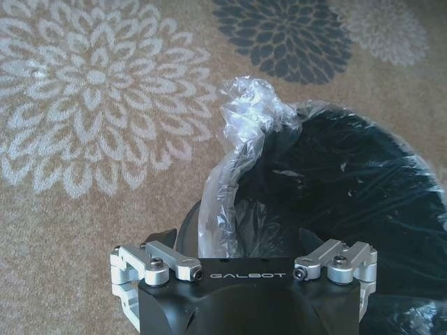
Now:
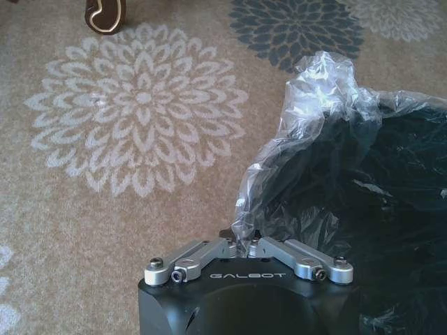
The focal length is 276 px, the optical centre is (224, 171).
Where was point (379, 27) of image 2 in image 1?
[369, 44]
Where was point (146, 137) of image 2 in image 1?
[91, 124]
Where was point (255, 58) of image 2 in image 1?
[234, 54]
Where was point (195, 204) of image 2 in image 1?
[140, 213]
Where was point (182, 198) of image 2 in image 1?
[124, 205]
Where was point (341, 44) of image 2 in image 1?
[329, 54]
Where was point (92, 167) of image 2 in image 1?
[12, 152]
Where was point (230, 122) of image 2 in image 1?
[196, 121]
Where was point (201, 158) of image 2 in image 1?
[155, 158]
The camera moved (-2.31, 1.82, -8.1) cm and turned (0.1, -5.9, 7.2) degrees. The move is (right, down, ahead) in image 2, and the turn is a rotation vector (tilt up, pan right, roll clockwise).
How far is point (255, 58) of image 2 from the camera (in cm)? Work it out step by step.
In image 1: (234, 54)
Lens distortion: small
Corrected for the turn = (234, 54) rotated by (-0.1, 5.9, -7.2) degrees = (248, 52)
Shift in x = 248 − 255 = -7 px, too small to triangulate
Depth by eye ≈ 67.7 cm
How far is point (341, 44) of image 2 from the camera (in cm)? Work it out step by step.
In image 1: (329, 54)
Lens distortion: small
Corrected for the turn = (329, 54) rotated by (-0.1, 5.9, -7.2) degrees = (346, 35)
Shift in y = 35 − 44 = -9 px, too small to triangulate
Depth by eye ≈ 73.9 cm
